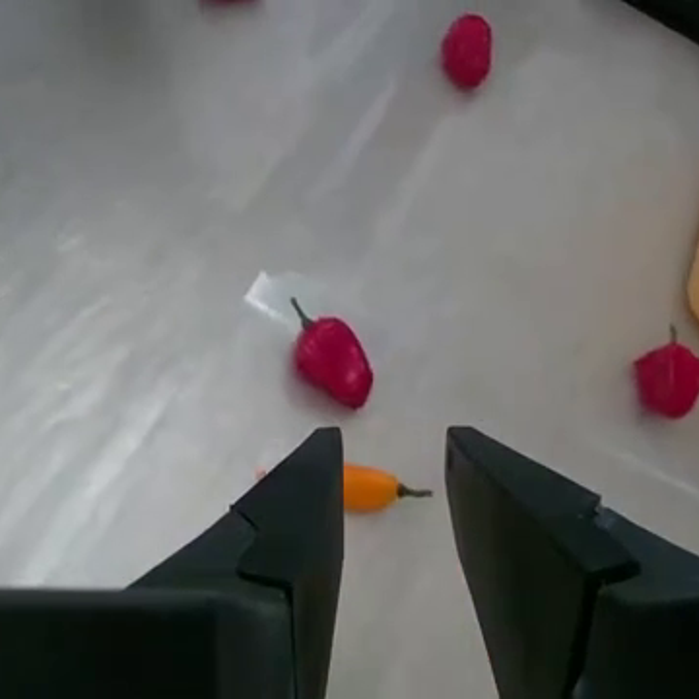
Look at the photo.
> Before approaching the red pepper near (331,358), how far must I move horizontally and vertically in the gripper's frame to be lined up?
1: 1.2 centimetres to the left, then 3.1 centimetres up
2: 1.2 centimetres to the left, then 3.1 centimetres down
2
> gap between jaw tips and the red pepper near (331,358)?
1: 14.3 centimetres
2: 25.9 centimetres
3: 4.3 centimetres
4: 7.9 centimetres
1
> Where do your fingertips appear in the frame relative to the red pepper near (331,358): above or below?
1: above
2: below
2
